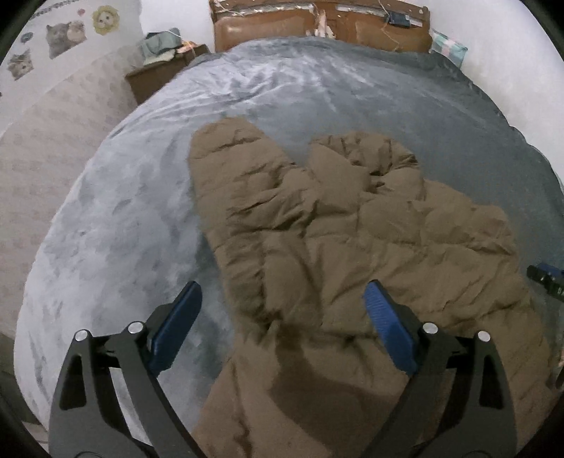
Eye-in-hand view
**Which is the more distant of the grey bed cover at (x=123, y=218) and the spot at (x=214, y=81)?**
My answer is the spot at (x=214, y=81).

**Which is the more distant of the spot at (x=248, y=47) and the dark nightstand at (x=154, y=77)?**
My answer is the dark nightstand at (x=154, y=77).

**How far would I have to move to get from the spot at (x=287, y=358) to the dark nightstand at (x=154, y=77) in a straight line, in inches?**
Roughly 74.7 in.

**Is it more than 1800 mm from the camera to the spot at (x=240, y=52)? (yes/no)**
no

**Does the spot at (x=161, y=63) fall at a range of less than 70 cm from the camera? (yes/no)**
no

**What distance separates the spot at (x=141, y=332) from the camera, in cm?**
Estimated at 6.2 cm.

